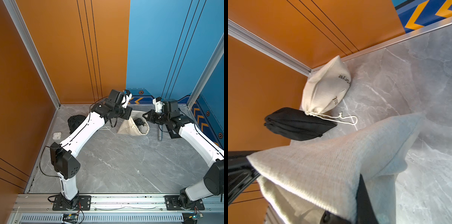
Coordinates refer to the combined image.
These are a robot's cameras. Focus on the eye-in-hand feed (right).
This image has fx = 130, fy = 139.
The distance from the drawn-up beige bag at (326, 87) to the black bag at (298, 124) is 15 centimetres.
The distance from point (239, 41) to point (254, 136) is 42 centimetres.
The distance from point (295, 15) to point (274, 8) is 7 centimetres.
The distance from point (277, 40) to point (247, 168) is 66 centimetres.
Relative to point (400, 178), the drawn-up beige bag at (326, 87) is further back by 13 centimetres.
